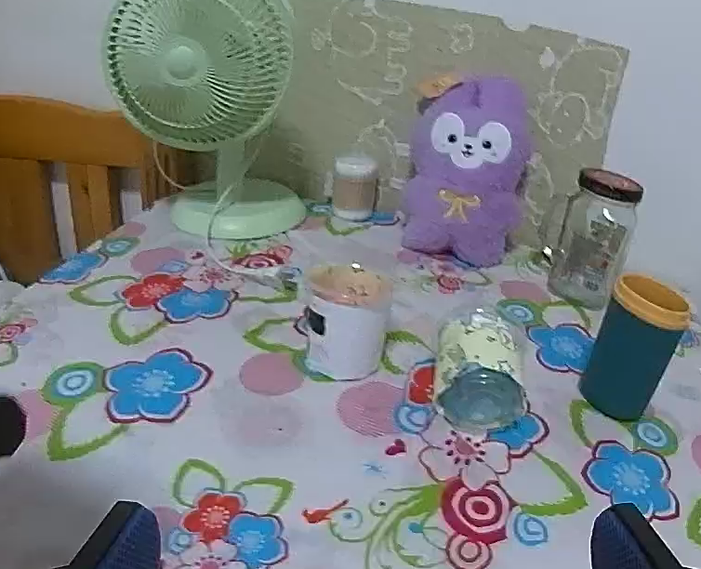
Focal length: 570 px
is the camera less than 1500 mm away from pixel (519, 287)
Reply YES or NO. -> YES
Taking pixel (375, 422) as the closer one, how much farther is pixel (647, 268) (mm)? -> 289 mm
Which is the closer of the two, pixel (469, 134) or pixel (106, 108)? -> pixel (469, 134)
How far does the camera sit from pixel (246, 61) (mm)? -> 535 mm
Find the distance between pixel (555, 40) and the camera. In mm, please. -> 614 mm
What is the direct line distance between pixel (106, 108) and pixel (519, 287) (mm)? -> 668 mm
